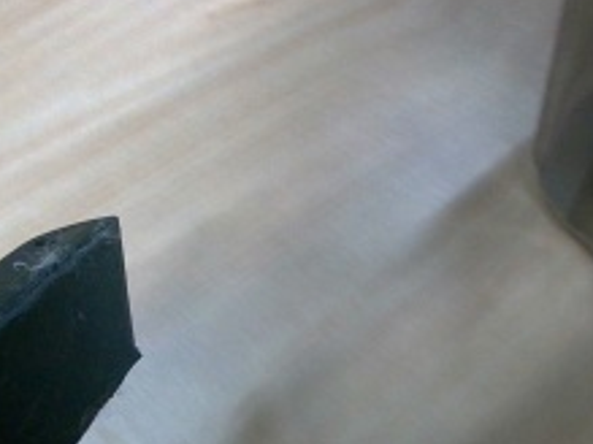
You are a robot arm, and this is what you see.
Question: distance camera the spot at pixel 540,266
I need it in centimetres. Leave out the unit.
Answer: 13.0

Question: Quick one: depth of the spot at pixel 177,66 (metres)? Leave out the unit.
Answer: 0.173

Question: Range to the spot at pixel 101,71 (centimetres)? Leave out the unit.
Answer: 17.6

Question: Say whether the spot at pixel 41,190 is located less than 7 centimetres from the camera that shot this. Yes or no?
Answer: no

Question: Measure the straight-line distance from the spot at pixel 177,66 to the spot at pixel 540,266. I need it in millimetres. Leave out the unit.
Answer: 114

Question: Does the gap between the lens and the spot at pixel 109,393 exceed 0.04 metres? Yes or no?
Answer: yes

